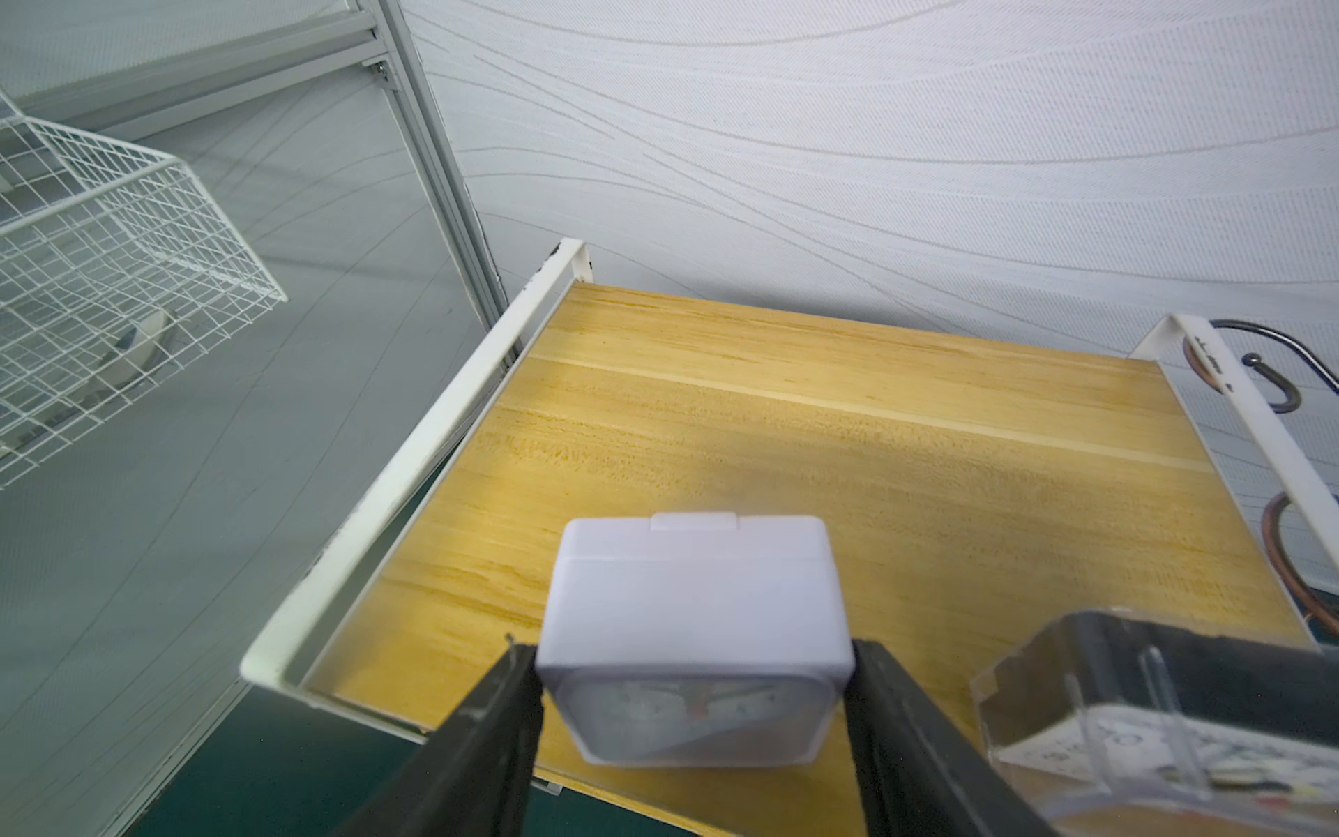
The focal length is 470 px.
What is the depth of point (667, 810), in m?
0.117
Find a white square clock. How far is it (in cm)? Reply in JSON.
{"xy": [694, 660], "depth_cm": 8.1}
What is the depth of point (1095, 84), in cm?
30.4
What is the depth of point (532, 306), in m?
0.205
